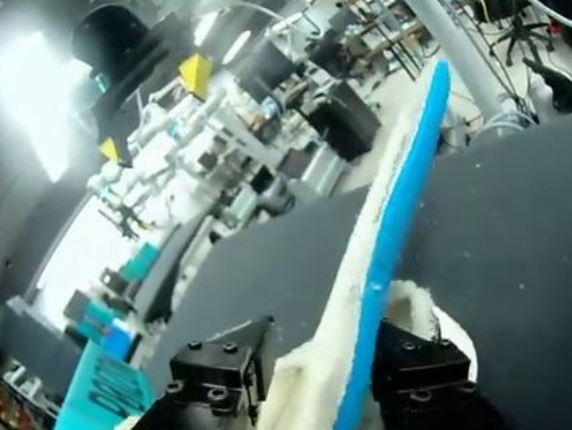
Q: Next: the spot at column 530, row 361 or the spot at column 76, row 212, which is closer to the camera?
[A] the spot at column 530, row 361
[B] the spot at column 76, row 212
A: [A] the spot at column 530, row 361
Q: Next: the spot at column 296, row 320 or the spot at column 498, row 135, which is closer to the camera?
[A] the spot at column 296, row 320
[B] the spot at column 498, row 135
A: [A] the spot at column 296, row 320
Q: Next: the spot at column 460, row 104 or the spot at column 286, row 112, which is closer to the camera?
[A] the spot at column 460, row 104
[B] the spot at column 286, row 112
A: [A] the spot at column 460, row 104
